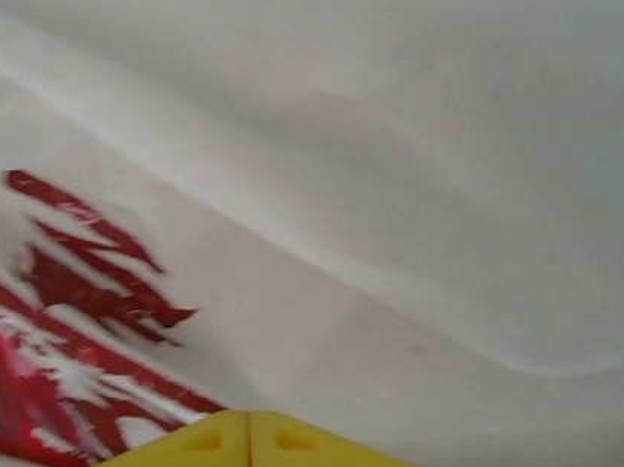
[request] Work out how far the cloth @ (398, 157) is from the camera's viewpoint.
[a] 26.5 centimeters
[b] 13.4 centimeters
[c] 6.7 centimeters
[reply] [b]
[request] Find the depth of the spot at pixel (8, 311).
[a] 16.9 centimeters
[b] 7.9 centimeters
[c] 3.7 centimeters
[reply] [a]
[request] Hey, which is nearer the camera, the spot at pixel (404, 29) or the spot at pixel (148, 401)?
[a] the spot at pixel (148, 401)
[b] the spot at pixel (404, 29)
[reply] [b]
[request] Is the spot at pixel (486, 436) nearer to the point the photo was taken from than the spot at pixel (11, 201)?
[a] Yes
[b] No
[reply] [a]
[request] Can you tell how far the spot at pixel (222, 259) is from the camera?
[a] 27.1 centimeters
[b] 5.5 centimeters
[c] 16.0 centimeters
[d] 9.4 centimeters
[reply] [c]
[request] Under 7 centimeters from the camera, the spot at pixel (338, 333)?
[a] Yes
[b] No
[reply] [b]
